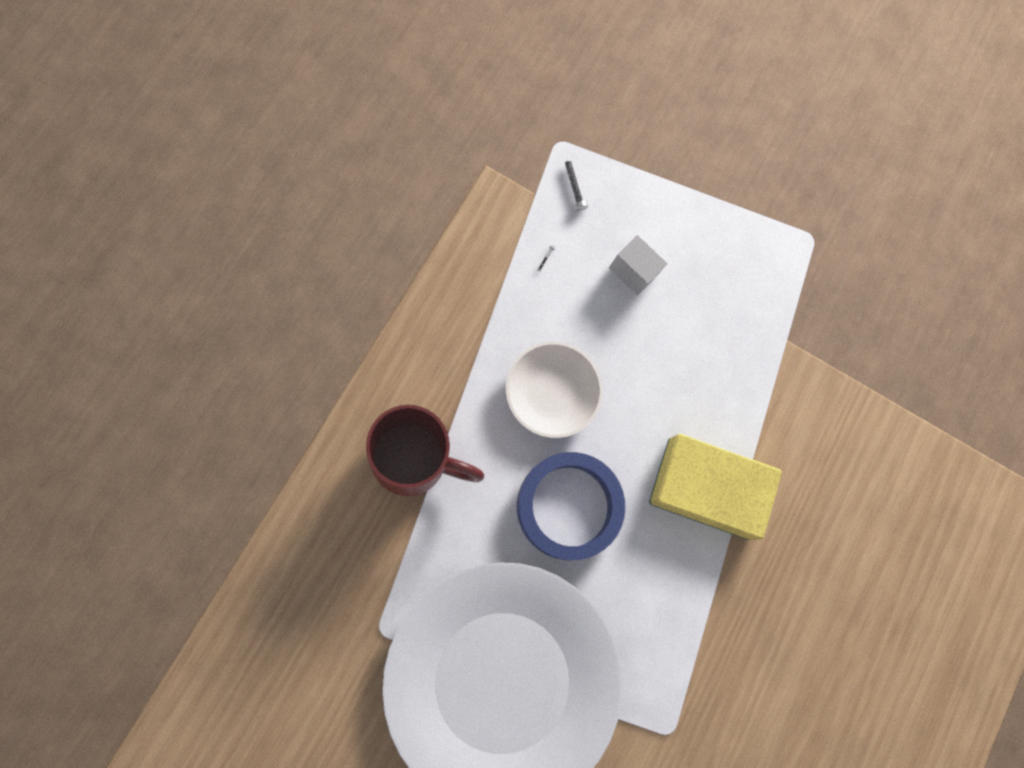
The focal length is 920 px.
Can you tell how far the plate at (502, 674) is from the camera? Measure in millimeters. About 849 millimeters
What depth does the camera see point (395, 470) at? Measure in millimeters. About 875 millimeters
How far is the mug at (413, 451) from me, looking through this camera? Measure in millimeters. About 880 millimeters
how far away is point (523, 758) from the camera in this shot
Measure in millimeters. About 835 millimeters
